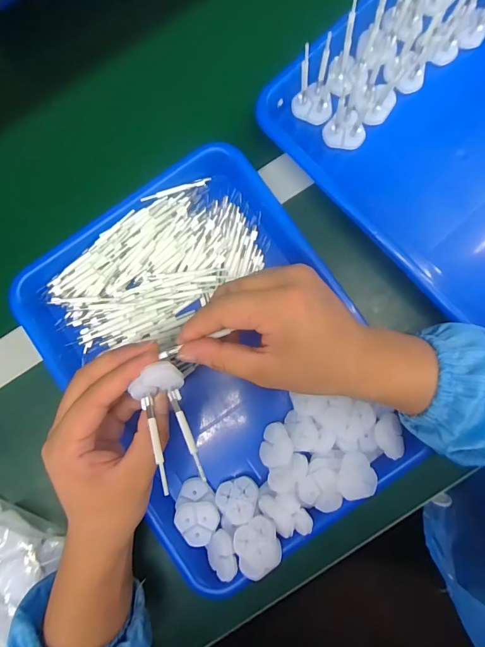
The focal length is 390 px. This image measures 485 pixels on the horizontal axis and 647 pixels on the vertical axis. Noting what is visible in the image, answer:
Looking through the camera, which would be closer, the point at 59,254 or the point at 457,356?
the point at 457,356

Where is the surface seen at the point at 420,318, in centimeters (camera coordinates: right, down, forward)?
(16.1, -0.4, 35.3)

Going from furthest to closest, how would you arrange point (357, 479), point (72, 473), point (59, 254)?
1. point (59, 254)
2. point (357, 479)
3. point (72, 473)

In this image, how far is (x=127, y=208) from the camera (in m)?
0.350

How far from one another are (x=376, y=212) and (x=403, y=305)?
0.303 feet

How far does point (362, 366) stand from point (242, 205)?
7.35 inches

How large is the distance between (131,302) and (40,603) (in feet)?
0.789

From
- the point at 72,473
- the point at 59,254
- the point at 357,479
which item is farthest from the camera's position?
the point at 59,254

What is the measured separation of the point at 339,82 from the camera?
0.358 meters

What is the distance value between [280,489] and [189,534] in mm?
87

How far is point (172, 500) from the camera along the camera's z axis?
0.344 metres

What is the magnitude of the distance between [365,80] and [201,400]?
34.4 cm

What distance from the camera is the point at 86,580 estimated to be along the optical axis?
27.3 cm

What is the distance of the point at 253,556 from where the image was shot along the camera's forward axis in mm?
315

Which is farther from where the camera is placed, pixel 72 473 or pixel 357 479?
pixel 357 479

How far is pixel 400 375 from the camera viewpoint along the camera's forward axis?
265 mm

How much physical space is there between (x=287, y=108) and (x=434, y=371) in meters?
0.269

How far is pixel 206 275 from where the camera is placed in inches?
13.99

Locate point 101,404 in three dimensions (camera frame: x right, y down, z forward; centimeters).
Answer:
(-9.1, 5.3, 25.5)

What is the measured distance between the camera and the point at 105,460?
0.260 metres

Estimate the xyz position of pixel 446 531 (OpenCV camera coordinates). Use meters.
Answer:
(0.184, 0.187, 0.352)

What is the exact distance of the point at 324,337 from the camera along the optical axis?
0.250 metres

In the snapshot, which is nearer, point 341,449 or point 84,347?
point 341,449
